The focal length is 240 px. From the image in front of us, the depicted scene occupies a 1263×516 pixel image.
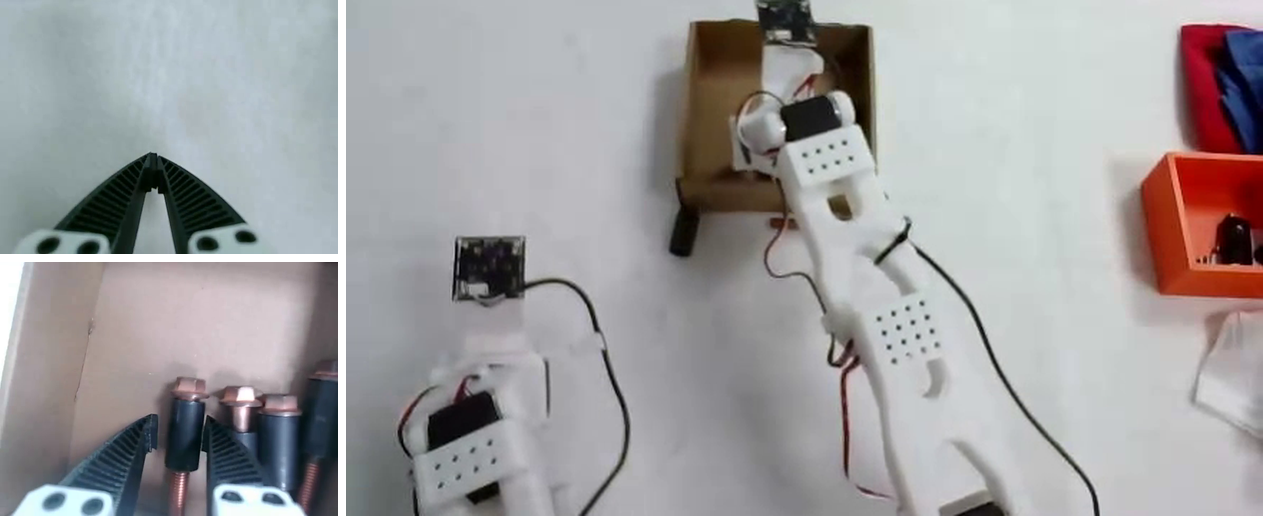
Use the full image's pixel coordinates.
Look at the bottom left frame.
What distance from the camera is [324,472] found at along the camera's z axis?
0.11 meters

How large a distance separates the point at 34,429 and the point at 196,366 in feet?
0.30

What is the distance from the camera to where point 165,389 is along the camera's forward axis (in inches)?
5.59

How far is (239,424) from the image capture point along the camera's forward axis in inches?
4.78

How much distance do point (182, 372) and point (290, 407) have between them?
6.0 cm

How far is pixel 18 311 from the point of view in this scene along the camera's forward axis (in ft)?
0.33

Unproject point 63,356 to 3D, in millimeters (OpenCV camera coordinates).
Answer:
(-61, -18, 131)

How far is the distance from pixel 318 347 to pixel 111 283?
126 mm

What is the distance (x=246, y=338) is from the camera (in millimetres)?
136

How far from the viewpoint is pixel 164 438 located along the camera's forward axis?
0.462 ft

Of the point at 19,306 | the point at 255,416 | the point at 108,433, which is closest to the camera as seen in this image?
the point at 19,306

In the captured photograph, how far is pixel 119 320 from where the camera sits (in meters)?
0.15

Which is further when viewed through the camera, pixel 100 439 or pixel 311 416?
pixel 100 439

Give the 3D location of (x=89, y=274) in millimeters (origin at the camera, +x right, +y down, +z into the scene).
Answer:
(-49, -67, 140)

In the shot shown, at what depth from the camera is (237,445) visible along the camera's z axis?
0.340ft

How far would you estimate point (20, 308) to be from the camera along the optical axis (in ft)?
0.34

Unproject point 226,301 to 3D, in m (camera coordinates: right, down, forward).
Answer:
(0.030, -0.051, 0.138)

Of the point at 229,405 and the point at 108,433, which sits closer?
the point at 229,405

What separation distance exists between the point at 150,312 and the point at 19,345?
0.07 meters

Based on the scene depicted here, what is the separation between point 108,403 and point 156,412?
0.03 metres

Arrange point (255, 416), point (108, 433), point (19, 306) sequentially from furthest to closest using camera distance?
point (108, 433) > point (255, 416) > point (19, 306)

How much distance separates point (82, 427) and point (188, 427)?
7.0 cm

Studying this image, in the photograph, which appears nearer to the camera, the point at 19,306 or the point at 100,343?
the point at 19,306
